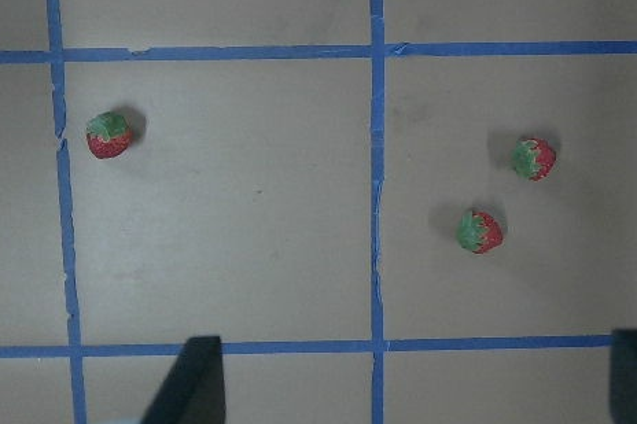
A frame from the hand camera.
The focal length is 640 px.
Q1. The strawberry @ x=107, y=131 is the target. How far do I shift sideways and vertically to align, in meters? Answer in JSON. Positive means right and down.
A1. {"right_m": -0.202, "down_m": -0.017}

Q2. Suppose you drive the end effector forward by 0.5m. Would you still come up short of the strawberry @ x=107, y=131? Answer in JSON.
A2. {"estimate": false}

